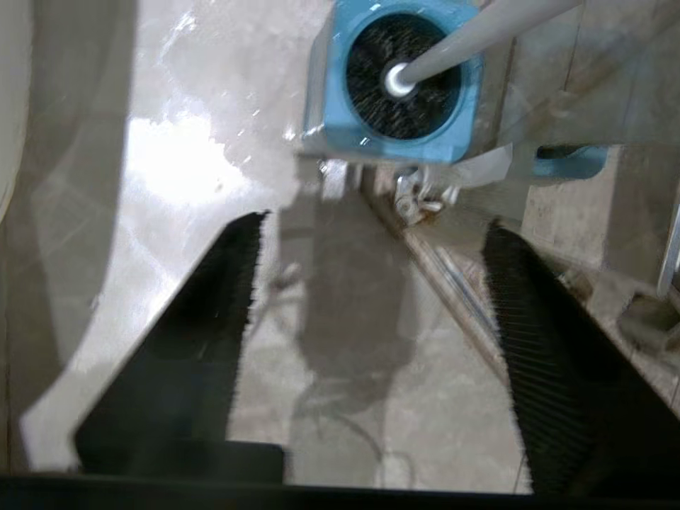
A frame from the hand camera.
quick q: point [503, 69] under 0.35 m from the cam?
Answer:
no
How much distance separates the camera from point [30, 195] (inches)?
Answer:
about 16.7 in
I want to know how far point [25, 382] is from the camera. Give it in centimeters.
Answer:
about 46.4 cm
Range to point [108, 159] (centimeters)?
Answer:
about 42.9 cm
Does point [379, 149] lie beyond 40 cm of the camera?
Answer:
no
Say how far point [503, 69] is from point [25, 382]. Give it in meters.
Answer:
about 0.589 m
